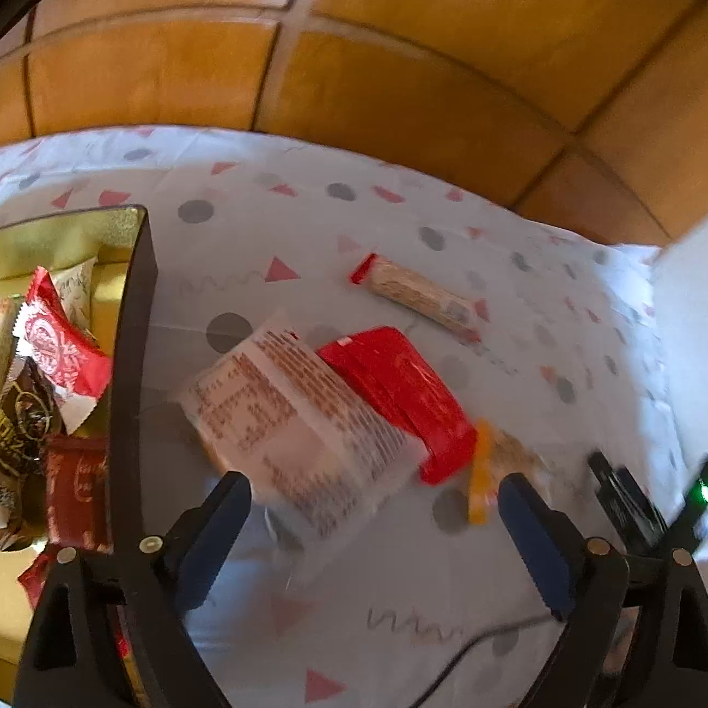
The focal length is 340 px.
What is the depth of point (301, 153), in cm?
29.7
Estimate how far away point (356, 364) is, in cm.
21.3
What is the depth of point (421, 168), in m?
0.380
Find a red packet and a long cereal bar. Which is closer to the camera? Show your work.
Red packet: pixel (377, 362), depth ≈ 22.0 cm
Long cereal bar: pixel (386, 279), depth ≈ 24.4 cm
Comparison: 22.0 < 24.4
Answer: red packet
